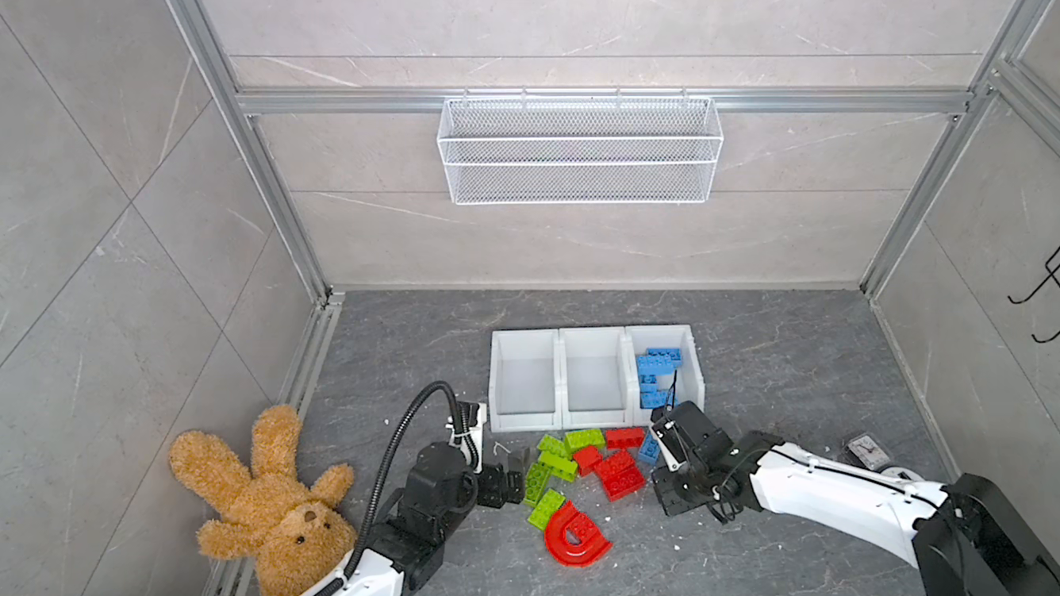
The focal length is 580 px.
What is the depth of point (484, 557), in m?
0.876
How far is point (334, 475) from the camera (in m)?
0.904
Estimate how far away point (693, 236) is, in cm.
117.0
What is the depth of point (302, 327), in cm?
123.0
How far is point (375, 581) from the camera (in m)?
0.569
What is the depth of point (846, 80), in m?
0.927
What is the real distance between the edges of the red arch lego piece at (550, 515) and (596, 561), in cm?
9.7
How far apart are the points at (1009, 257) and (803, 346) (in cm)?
35.9
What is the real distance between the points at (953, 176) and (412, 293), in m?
1.056
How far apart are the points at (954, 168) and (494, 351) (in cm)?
87.8
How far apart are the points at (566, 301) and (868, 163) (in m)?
0.619
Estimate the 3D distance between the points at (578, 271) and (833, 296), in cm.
54.6
